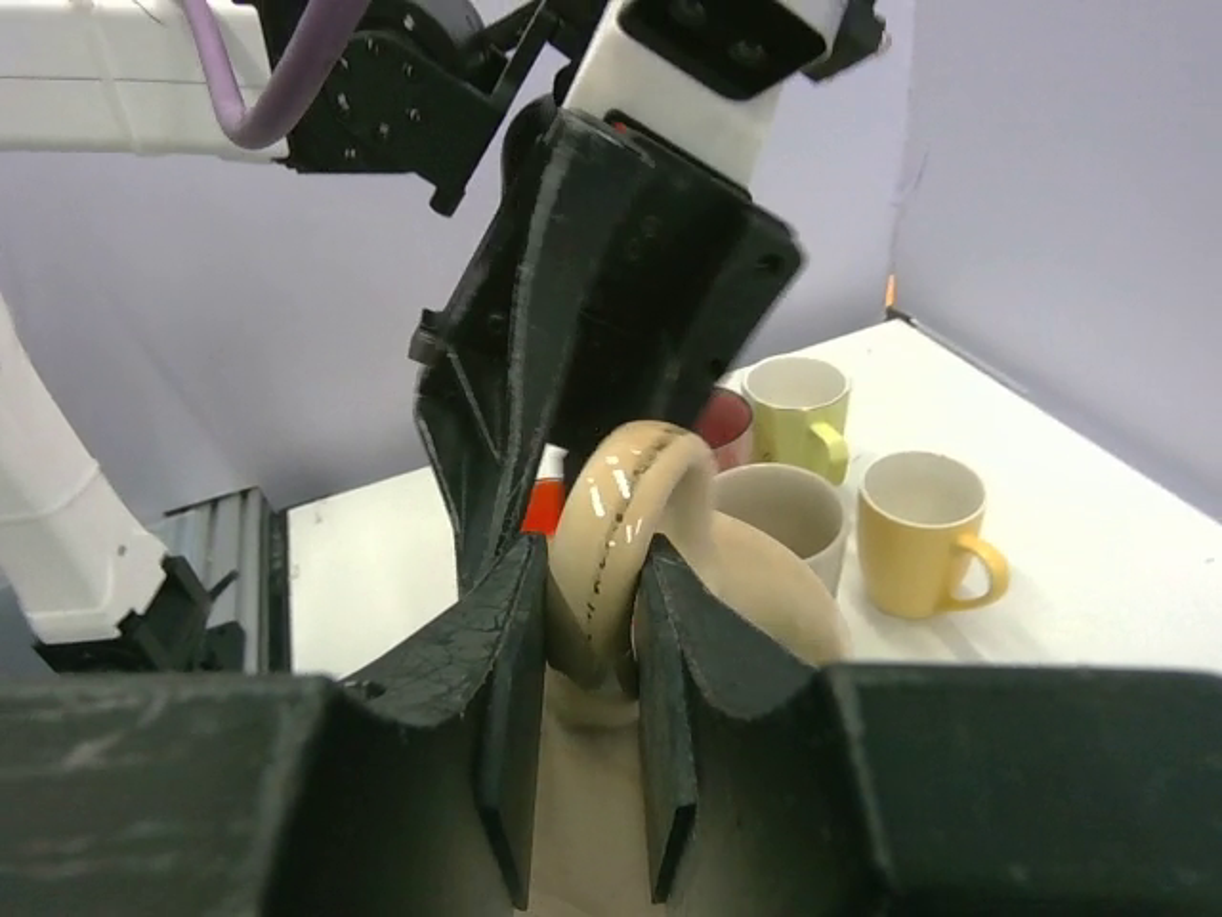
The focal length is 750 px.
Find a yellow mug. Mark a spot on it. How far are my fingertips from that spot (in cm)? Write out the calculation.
Where the fingertips would meet: at (592, 551), depth ≈ 14.9 cm
Yellow mug: at (923, 497), depth ≈ 53.2 cm
Ahead = object depth - fingertip depth = 53.2 - 14.9 = 38.3 cm
Right of the fingertips ≈ 22.7 cm
Down from the fingertips ≈ 1.1 cm
Total distance = √(ahead² + right² + down²) = √(38.3² + 22.7² + 1.1²) = 44.5 cm
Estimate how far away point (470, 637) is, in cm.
9.1
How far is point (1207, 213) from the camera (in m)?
0.53
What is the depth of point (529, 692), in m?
0.10
